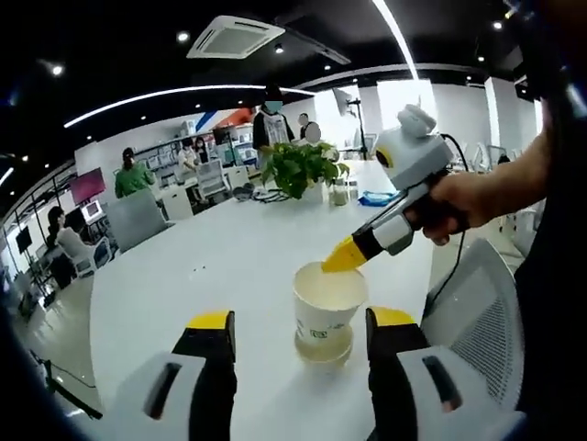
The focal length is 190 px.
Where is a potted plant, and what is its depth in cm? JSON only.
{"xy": [298, 167], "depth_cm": 77.1}
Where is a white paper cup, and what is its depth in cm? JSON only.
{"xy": [328, 298], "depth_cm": 18.2}
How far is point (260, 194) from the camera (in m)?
1.221
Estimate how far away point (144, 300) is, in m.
0.411
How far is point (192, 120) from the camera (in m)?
4.447
